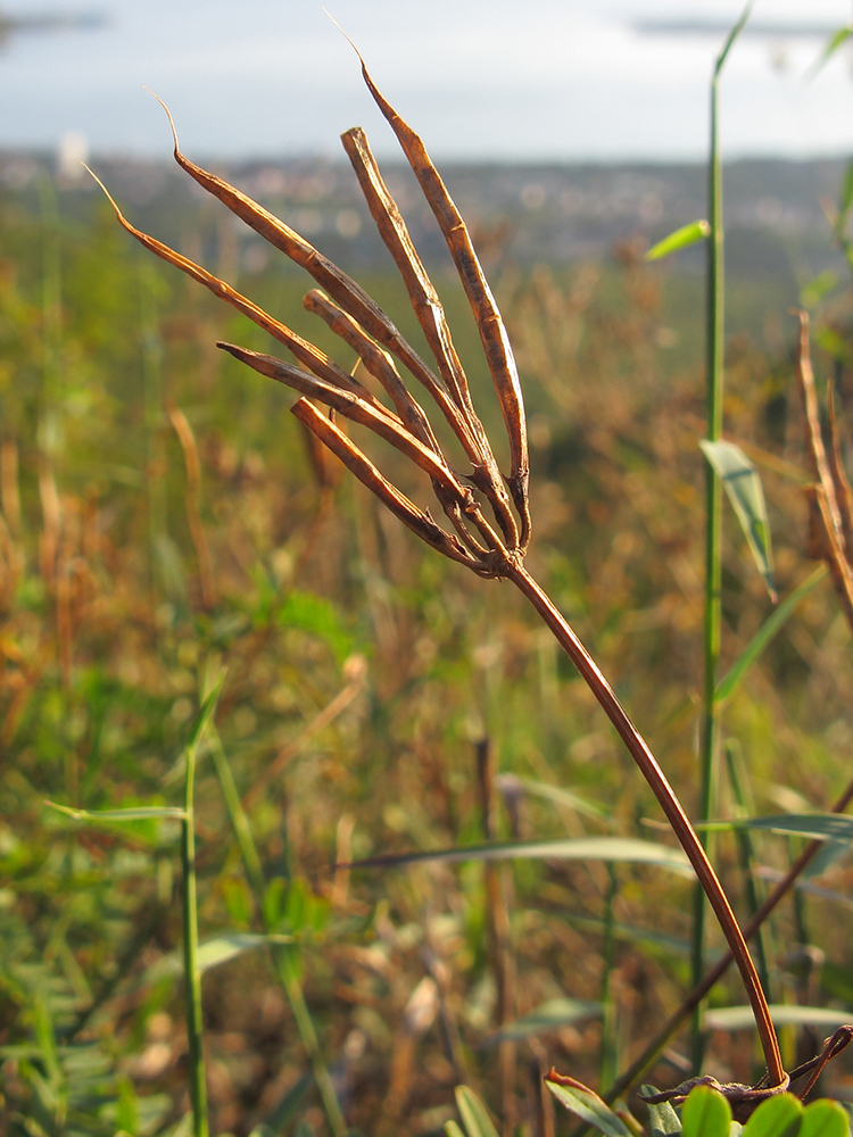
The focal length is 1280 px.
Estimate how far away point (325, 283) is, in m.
0.101
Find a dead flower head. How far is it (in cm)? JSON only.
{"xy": [387, 357], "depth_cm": 10.2}
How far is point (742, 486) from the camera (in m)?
0.147
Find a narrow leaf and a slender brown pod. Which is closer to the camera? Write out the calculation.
Narrow leaf: at (547, 851), depth ≈ 13.7 cm
Slender brown pod: at (473, 293), depth ≈ 10.5 cm
Compare the depths: 10.5 < 13.7
Closer to the camera: slender brown pod
